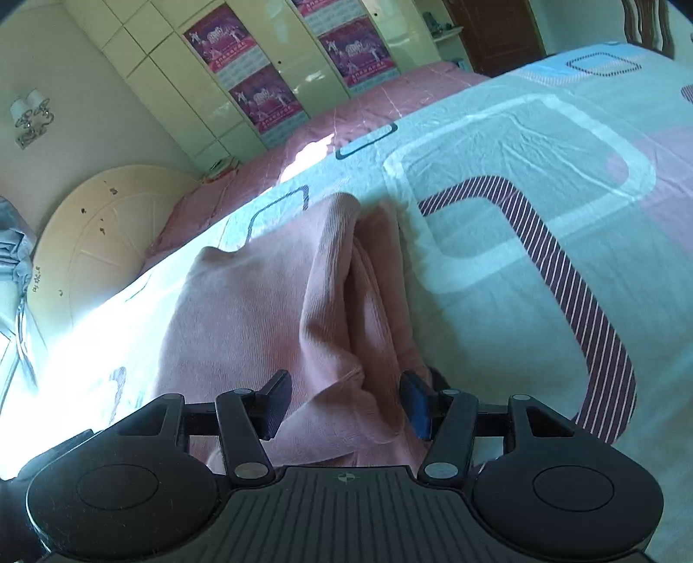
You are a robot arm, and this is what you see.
In this image, is point (106, 314) over 100 cm away from the camera?
1) No
2) Yes
1
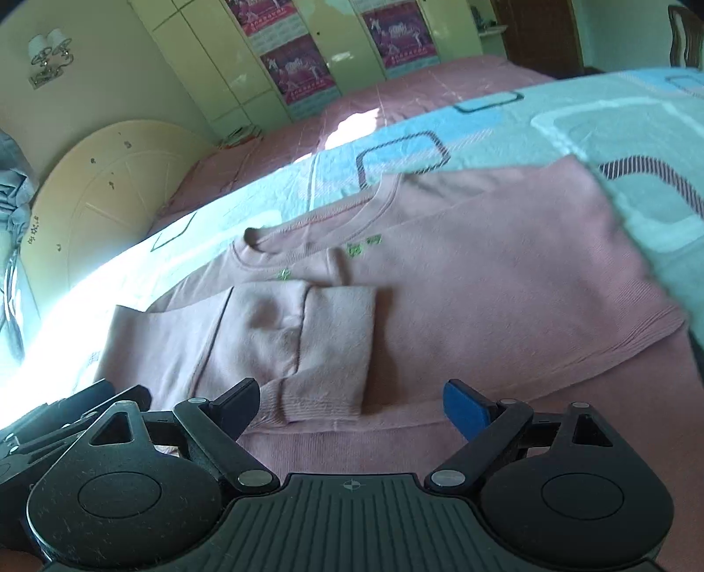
In this image, is point (428, 40) over 90 cm away from the camera?
1) No
2) Yes
2
